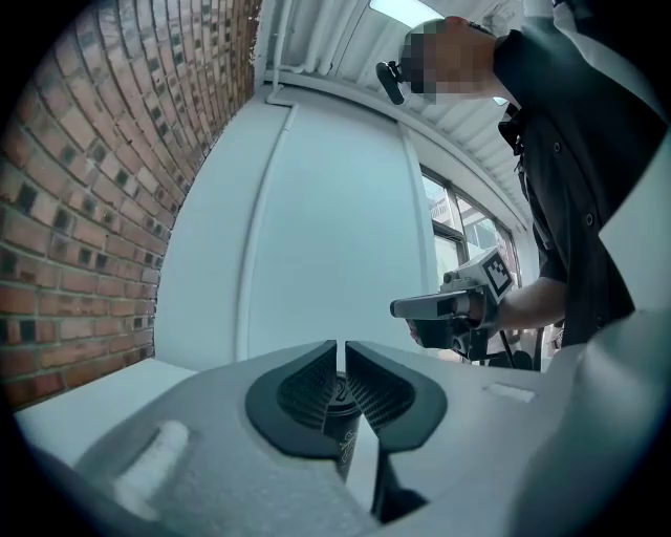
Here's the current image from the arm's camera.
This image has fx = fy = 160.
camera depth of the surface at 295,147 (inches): 29
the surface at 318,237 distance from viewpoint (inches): 27
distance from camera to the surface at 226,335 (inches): 19
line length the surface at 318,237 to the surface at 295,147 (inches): 22
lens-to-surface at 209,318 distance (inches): 19
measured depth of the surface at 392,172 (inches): 37
